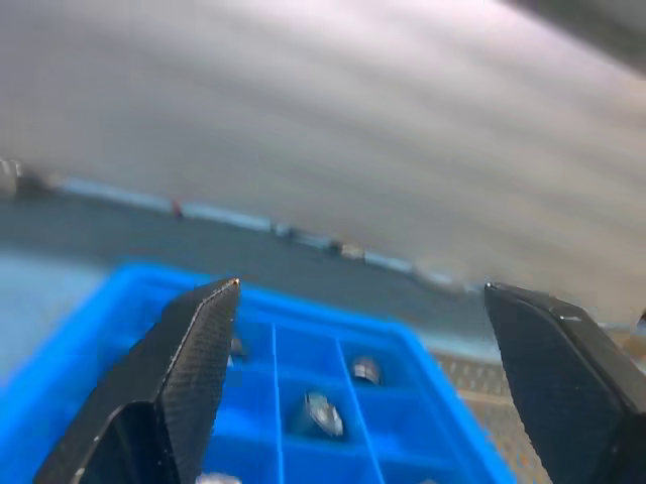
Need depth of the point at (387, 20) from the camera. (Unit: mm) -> 536 mm
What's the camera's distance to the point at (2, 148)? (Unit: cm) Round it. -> 46 cm
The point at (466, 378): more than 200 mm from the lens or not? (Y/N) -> Y
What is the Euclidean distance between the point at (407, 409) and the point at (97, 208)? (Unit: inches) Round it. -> 18 in
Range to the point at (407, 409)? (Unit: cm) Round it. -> 26 cm
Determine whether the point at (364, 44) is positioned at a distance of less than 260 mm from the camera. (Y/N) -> N
